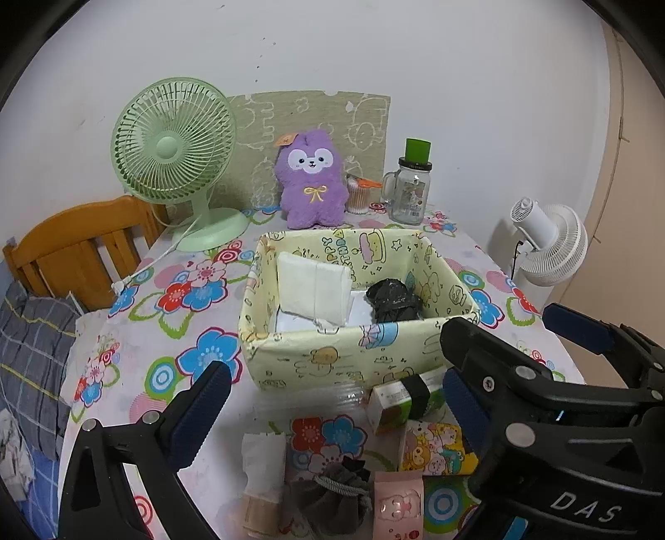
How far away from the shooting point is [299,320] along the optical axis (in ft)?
1.004

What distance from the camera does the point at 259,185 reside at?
1.850 ft

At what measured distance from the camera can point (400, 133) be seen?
1.736 feet

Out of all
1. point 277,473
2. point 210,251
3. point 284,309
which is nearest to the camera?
point 277,473

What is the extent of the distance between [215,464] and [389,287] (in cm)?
27.2

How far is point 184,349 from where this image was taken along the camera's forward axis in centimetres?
27.1

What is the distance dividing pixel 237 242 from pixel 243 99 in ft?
1.089

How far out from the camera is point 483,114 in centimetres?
49.8

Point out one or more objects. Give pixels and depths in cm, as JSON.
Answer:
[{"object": "yellow bow", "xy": [316, 191], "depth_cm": 47.1}, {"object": "dark grey drawstring pouch", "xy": [336, 498], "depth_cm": 13.7}, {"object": "green cap", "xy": [417, 151], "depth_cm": 44.4}, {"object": "folded white tissue pack", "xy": [262, 461], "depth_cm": 16.9}, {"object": "mint-green desk fan", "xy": [174, 149], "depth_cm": 27.9}]

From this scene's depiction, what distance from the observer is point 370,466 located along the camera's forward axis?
184mm

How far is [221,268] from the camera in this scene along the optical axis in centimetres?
39.8

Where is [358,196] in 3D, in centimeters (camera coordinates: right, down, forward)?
(5.2, -21.1, 54.3)

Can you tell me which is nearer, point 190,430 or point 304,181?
point 190,430

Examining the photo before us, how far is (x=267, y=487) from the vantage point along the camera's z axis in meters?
0.153

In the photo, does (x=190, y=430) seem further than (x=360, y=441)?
No

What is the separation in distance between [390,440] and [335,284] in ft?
0.538

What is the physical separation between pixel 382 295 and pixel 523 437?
264 mm

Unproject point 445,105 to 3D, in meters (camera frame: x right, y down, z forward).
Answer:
(0.282, -0.475, 0.484)
